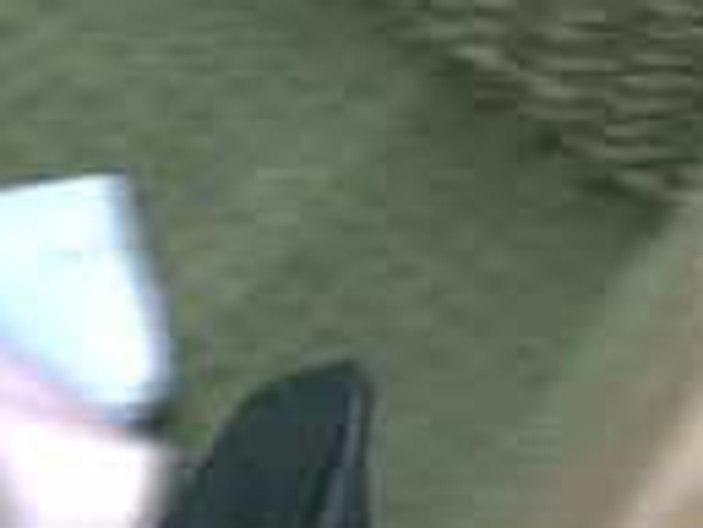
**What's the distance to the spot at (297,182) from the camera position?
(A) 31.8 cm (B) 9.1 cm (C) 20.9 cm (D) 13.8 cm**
(A)

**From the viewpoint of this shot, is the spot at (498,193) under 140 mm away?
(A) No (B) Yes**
(A)

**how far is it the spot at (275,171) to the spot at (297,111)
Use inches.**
0.8 in

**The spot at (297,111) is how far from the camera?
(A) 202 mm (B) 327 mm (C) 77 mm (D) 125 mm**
(B)

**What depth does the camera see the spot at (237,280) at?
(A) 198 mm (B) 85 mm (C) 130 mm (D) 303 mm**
(D)

